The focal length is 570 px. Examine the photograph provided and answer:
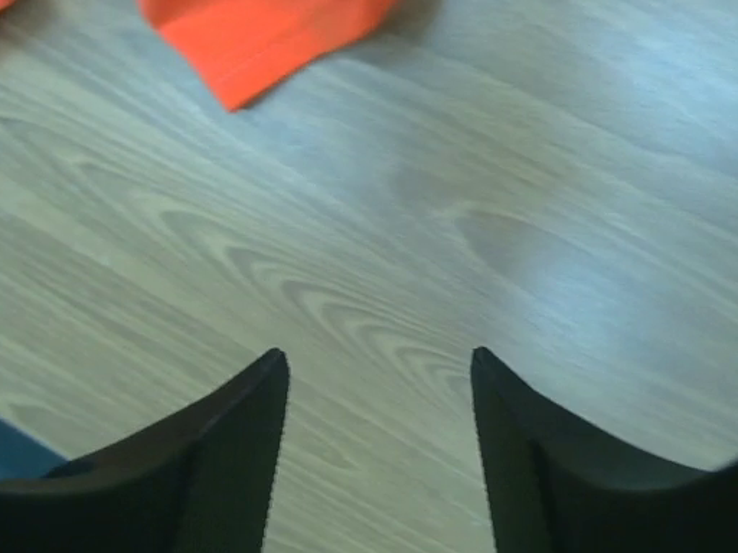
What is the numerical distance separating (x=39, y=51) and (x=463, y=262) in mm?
204

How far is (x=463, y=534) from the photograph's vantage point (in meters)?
0.290

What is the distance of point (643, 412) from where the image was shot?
238 mm

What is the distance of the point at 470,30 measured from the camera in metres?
0.204

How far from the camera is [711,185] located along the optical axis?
20.0 cm

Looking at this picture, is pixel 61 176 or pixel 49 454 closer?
pixel 61 176

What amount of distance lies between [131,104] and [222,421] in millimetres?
197

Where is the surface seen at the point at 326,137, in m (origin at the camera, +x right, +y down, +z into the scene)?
(-0.017, -0.056, 0.232)

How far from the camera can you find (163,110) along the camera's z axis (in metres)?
0.247

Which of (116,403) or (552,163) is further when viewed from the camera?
(116,403)

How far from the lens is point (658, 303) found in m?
0.220

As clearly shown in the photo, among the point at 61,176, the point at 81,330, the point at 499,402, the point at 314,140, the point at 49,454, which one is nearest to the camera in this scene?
the point at 499,402

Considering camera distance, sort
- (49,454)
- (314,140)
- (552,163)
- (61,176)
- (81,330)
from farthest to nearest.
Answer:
(49,454)
(81,330)
(61,176)
(314,140)
(552,163)

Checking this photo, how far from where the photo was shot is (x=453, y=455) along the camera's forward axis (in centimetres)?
27.3

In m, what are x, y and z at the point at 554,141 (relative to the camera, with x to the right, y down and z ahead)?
(0.069, -0.050, 0.209)

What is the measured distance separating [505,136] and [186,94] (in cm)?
13.2

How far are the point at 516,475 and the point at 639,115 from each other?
15.6 cm

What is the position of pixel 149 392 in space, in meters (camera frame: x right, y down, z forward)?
(-0.118, 0.063, 0.311)

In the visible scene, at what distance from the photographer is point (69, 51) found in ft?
0.816

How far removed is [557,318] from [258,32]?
165mm

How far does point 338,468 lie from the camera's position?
0.969 feet

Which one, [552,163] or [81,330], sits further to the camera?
[81,330]

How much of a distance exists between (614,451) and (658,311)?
16.5 centimetres
